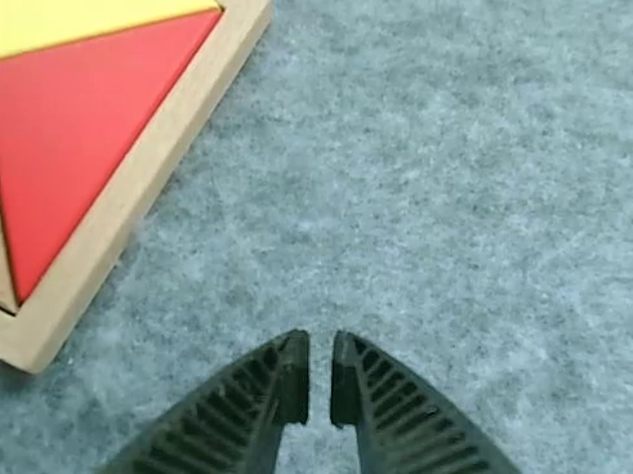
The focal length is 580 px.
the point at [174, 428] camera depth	8.8 centimeters
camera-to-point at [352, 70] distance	17.5 centimeters
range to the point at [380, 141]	16.8 centimeters
